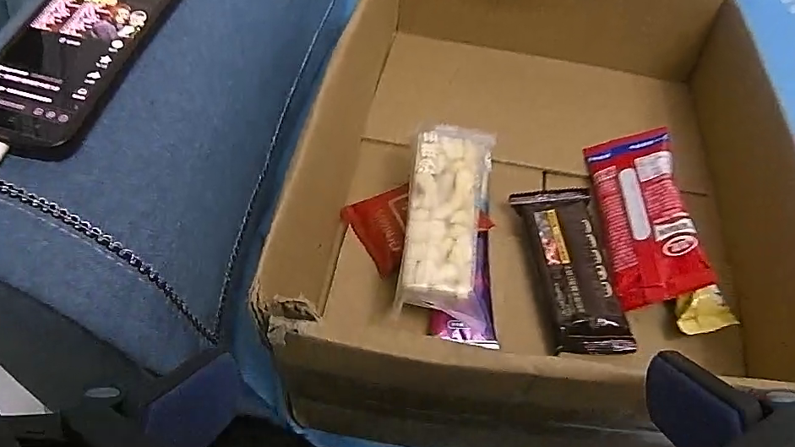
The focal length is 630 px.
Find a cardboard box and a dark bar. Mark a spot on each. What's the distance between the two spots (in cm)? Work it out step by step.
Cardboard box: pixel (789, 163), depth ≈ 34.3 cm
Dark bar: pixel (574, 285), depth ≈ 36.6 cm
Offset in the image plane ≈ 15.2 cm
Depth offset = 36.6 − 34.3 = 2.3 cm
Distance = √(offset in the image plane² + depth offset²) = √(15.2² + 2.3²) = 15.4 cm
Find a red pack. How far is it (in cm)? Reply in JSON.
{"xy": [645, 220], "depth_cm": 39.2}
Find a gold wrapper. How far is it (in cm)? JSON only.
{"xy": [705, 314], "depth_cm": 35.6}
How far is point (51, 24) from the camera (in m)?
0.29
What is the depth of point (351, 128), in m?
0.41
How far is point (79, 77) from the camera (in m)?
0.27
